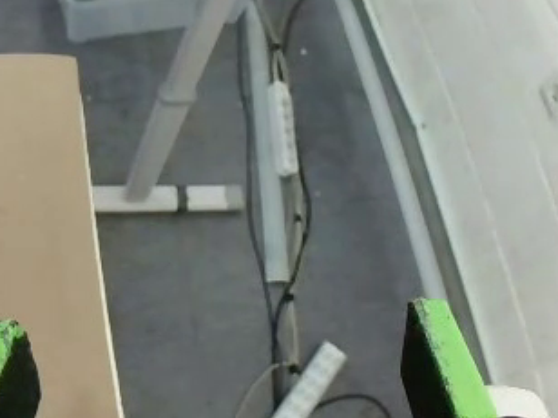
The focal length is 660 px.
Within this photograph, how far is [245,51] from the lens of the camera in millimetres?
1765

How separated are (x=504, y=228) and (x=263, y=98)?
2.237 ft

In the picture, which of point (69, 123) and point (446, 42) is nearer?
point (69, 123)

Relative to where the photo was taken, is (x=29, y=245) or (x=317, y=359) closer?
(x=29, y=245)

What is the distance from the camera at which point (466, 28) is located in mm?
1516

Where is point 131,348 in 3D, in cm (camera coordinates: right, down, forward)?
(-30.5, 29.2, 134.2)

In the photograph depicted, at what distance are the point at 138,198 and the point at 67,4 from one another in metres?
0.51

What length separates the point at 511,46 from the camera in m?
1.39

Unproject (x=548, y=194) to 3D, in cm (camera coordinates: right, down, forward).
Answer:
(57.2, -2.7, 133.4)

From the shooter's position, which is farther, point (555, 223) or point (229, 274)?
point (229, 274)

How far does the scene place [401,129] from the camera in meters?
1.78

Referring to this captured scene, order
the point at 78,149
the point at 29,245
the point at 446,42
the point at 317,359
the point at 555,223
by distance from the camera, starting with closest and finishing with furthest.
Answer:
the point at 29,245, the point at 78,149, the point at 555,223, the point at 317,359, the point at 446,42

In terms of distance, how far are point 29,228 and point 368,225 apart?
1.28 m

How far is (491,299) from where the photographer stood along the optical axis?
4.996 feet

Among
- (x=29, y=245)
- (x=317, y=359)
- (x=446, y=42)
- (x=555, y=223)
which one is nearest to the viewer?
(x=29, y=245)

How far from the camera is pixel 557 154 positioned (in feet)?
4.24

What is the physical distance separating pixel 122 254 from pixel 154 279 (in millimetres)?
90

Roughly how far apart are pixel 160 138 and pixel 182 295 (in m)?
0.40

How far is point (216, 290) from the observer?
1.46m

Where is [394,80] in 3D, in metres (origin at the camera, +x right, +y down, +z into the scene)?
(0.326, -0.359, 1.825)

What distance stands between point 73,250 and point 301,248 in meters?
1.14

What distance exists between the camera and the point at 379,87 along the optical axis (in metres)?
1.83

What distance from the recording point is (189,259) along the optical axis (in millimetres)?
1464
